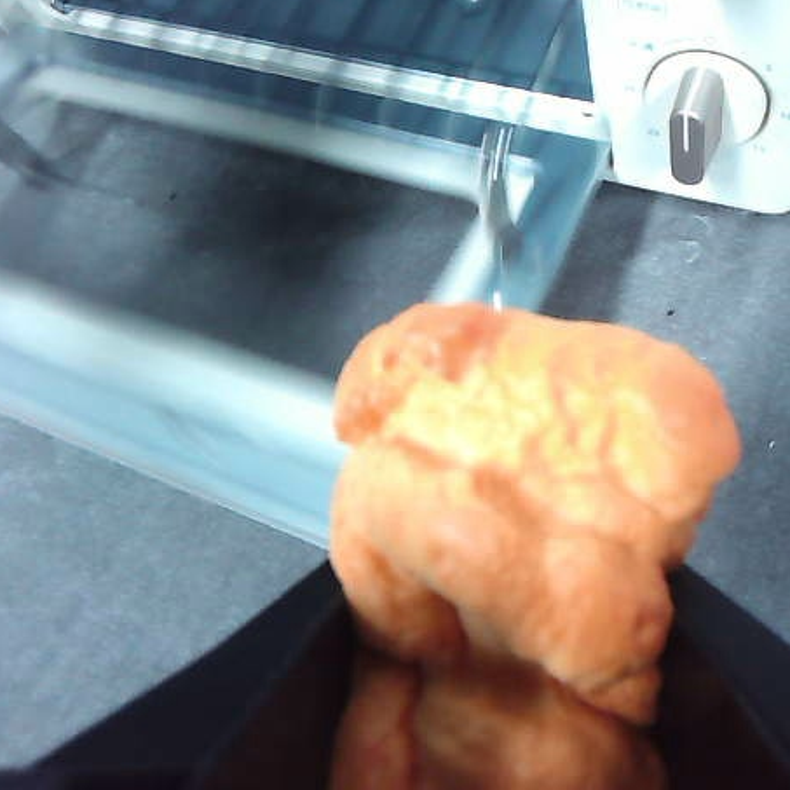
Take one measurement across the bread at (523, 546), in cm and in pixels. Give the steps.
Actual span: about 4.3 cm
Opposite edges: (330, 546), (689, 546)
Span in pixels = 689 - 330 = 359 px
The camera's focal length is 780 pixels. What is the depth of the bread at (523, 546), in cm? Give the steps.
Distance = focal length * actual span / span in pixels = 780 * 4.3 / 359 = 9.3 cm
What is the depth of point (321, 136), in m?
0.360
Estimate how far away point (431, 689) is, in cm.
9.0
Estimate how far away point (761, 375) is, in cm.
27.8
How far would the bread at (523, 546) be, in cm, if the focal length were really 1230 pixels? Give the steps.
Distance = focal length * actual span / span in pixels = 1230 * 4.3 / 359 = 14.7 cm
